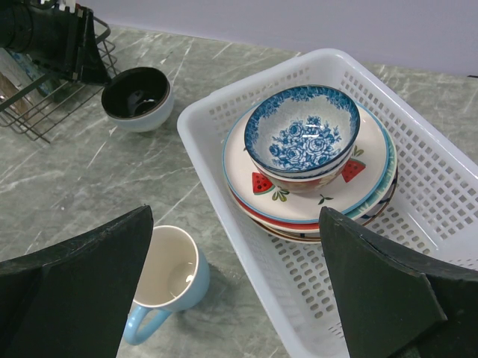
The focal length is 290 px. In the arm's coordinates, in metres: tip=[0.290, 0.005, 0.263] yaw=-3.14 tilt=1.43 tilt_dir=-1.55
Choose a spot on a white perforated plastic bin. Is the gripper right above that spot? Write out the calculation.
White perforated plastic bin: pixel (430, 215)
Where the gripper would land: (259, 279)
Offset right in the image ≈ 0.210 m
Offset up in the image ≈ 0.089 m
Image right, in the arm's axes = (cos(yaw), sin(yaw)) = (cos(-3.14), sin(-3.14)) = (-1.000, -0.002)
Image up, in the arm's axes = (-sin(yaw), cos(yaw)) = (0.002, -1.000)
Move = offset right * image right + offset up * image up = 0.210 * (-1.000, -0.002) + 0.089 * (0.002, -1.000) = (-0.210, -0.089) m
Target = tip + move = (0.290, 0.005) + (-0.210, -0.089) = (0.080, -0.084) m
Length of the move = sqrt((-0.210)^2 + (-0.089)^2) = 0.228 m
Lined up (within 0.02 m)? 0.228 >= 0.02, so no
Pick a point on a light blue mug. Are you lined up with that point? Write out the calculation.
Light blue mug: pixel (173, 283)
Where the gripper would land: (259, 279)
Offset right in the image ≈ -0.118 m
Offset up in the image ≈ 0.018 m
Image right, in the arm's axes = (cos(yaw), sin(yaw)) = (cos(-3.14), sin(-3.14)) = (-1.000, -0.002)
Image up, in the arm's axes = (-sin(yaw), cos(yaw)) = (0.002, -1.000)
Move = offset right * image right + offset up * image up = -0.118 * (-1.000, -0.002) + 0.018 * (0.002, -1.000) = (0.118, -0.018) m
Target = tip + move = (0.290, 0.005) + (0.118, -0.018) = (0.408, -0.013) m
Length of the move = sqrt(0.118^2 + (-0.018)^2) = 0.119 m
Lined up (within 0.02 m)? 0.119 >= 0.02, so no
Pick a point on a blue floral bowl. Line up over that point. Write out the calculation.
Blue floral bowl: pixel (302, 130)
Where the gripper would land: (259, 279)
Offset right in the image ≈ 0.057 m
Offset up in the image ≈ 0.171 m
Image right, in the arm's axes = (cos(yaw), sin(yaw)) = (cos(-3.14), sin(-3.14)) = (-1.000, -0.002)
Image up, in the arm's axes = (-sin(yaw), cos(yaw)) = (0.002, -1.000)
Move = offset right * image right + offset up * image up = 0.057 * (-1.000, -0.002) + 0.171 * (0.002, -1.000) = (-0.057, -0.171) m
Target = tip + move = (0.290, 0.005) + (-0.057, -0.171) = (0.233, -0.166) m
Length of the move = sqrt((-0.057)^2 + (-0.171)^2) = 0.180 m
Lined up before moving (within 0.02 m)? 0.180 >= 0.02, so no
